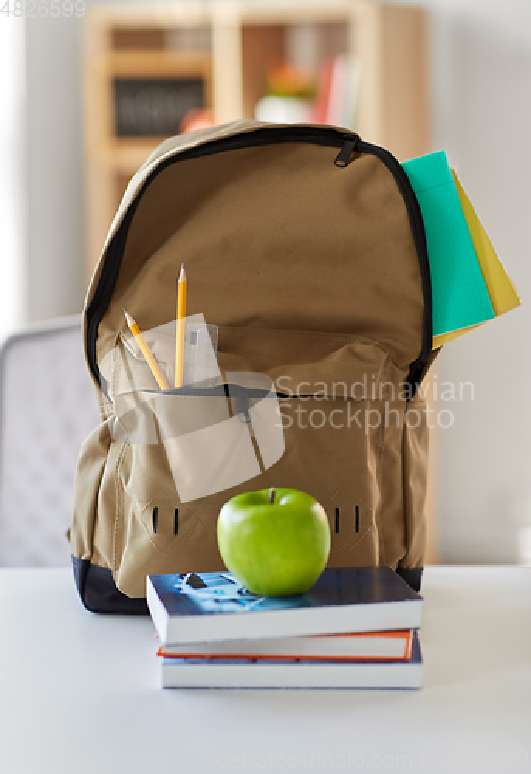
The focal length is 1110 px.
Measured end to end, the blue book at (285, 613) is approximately 0.19 m.
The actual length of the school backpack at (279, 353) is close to 0.45 m.
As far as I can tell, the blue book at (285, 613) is 0.78 m from the camera.
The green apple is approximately 0.08 m in width.
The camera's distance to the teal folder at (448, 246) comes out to 0.97 m.
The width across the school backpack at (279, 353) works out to 0.31 m.
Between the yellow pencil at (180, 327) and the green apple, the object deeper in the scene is the yellow pencil.
